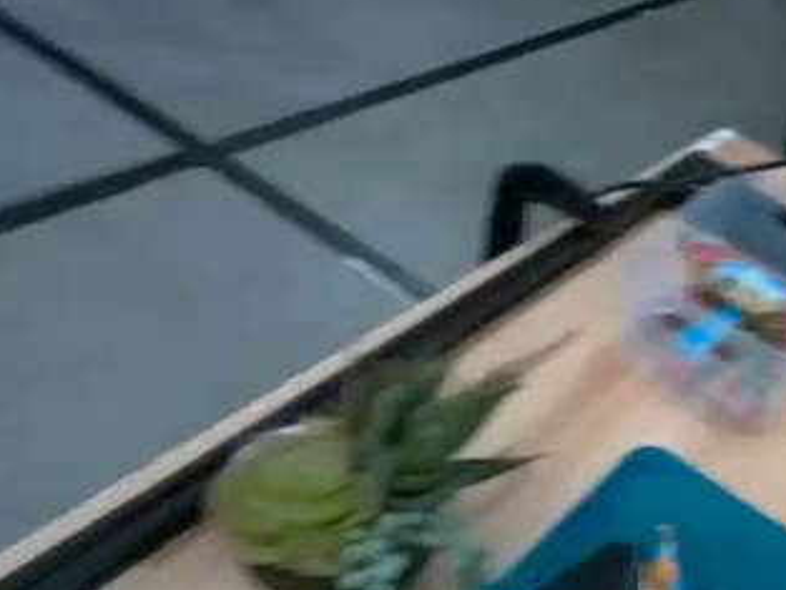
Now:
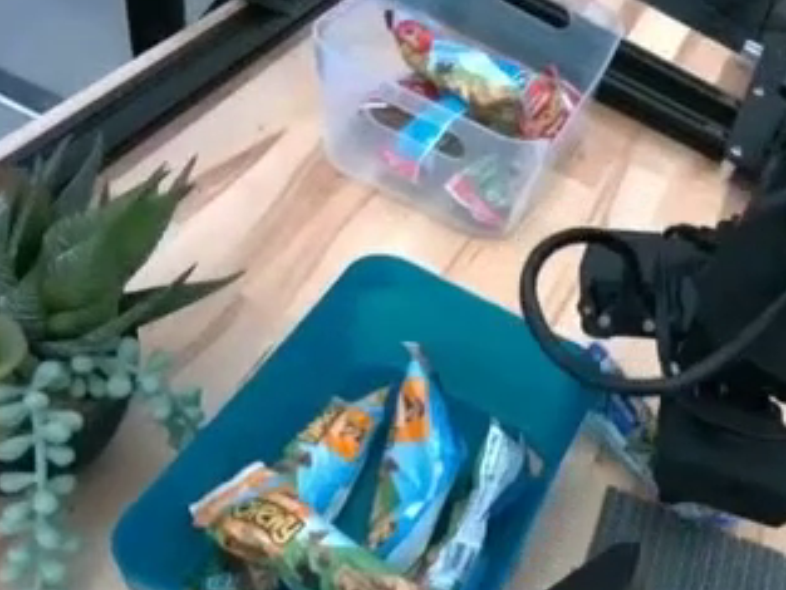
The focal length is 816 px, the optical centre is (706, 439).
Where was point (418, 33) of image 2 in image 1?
[703, 252]
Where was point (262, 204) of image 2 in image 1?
[560, 389]
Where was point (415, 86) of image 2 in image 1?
[696, 297]
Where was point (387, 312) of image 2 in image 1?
[650, 497]
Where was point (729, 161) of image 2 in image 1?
out of view
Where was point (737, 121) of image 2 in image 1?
out of view
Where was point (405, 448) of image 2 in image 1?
out of view
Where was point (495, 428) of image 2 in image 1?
out of view
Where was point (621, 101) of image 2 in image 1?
out of view
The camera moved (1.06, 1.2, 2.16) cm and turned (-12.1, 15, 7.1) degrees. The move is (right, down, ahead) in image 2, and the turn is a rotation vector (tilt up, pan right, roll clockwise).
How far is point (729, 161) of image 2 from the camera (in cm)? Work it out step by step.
Same point in image 1: out of view, so can't triangulate
Depth ≈ 65.9 cm
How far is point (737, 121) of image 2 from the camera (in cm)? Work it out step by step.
Same point in image 1: out of view, so can't triangulate
Depth ≈ 67.9 cm
